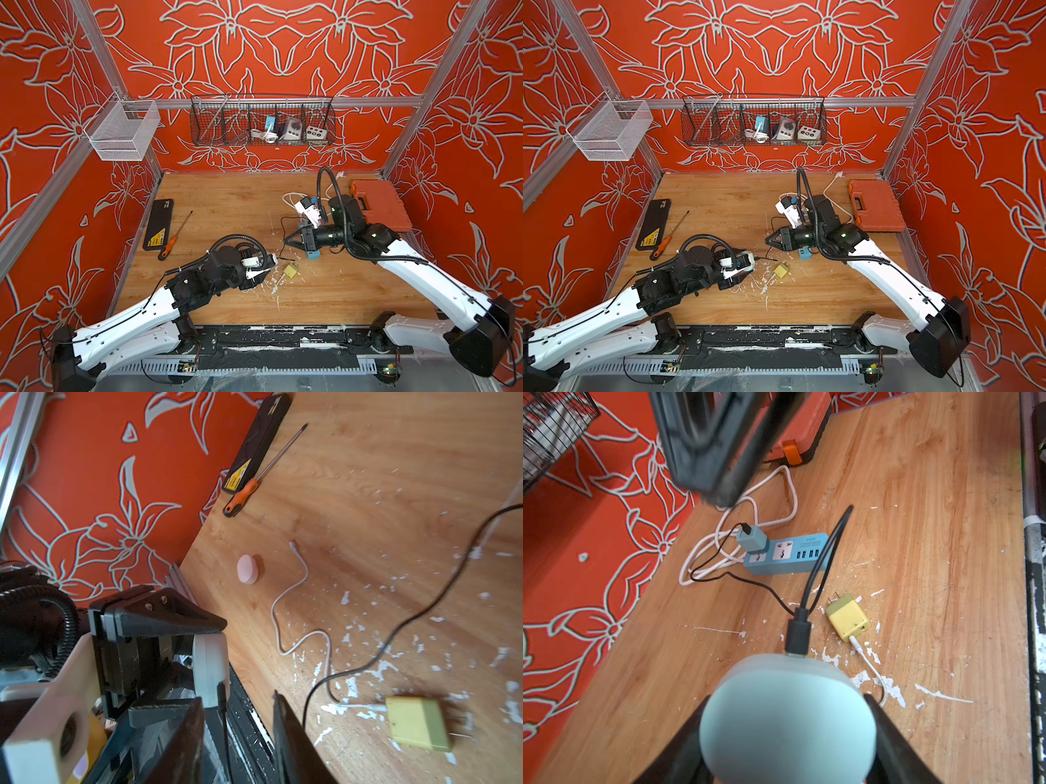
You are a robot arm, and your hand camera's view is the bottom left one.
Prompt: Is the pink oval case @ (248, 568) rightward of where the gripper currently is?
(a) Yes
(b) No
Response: (a) Yes

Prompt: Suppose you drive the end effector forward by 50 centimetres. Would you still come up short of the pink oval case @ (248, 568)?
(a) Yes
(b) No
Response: (b) No

